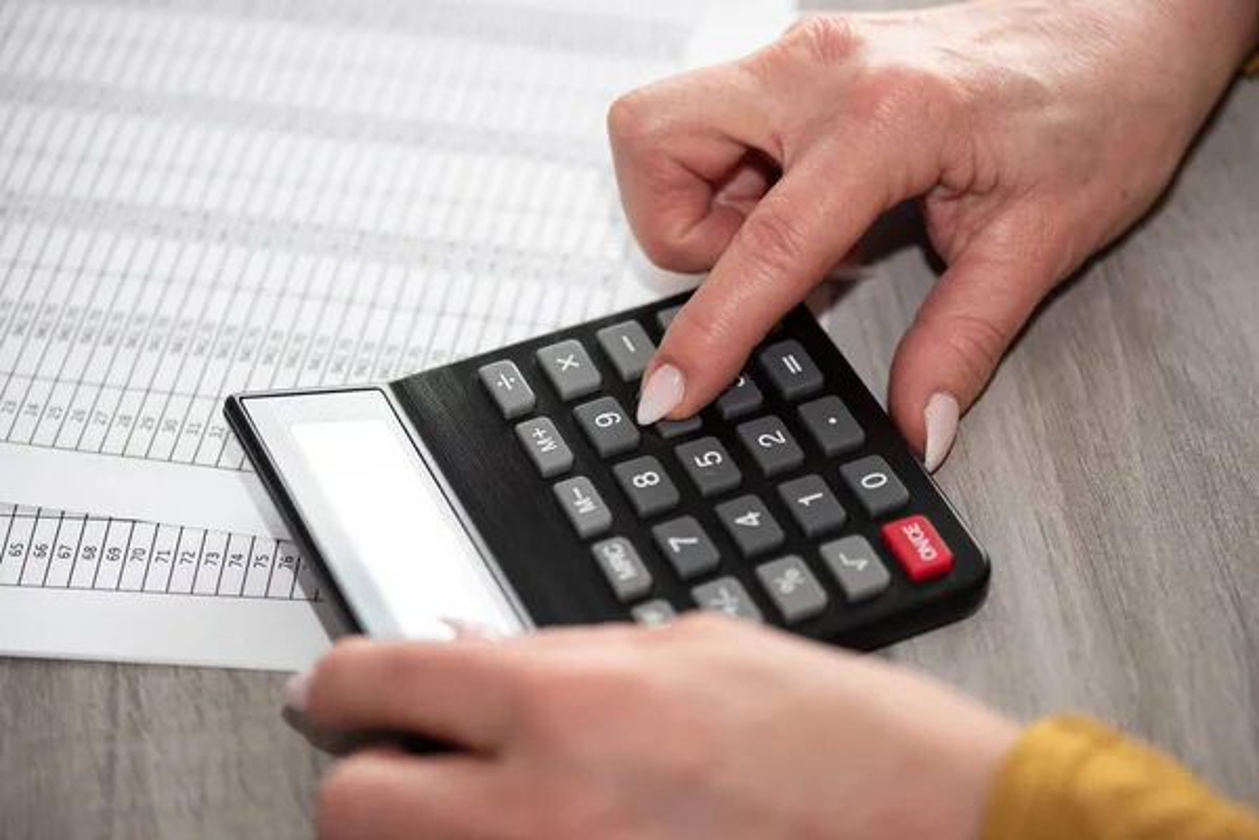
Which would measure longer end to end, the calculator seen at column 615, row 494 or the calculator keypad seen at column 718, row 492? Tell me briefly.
The calculator, I'd say.
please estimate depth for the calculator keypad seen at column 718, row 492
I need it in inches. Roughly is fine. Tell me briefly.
Around 17 inches.
